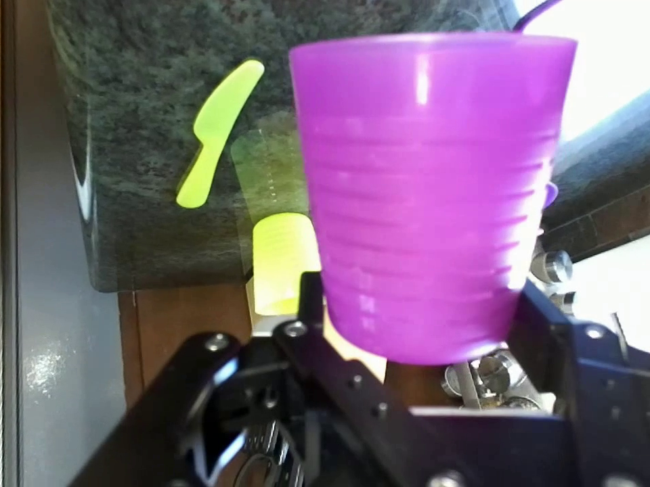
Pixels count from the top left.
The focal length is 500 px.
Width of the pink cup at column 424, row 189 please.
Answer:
6.1 cm
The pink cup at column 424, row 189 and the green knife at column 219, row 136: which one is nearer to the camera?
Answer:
the pink cup
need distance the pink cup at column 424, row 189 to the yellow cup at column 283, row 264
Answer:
34.0 cm
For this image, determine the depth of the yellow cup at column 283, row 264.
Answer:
44.7 cm
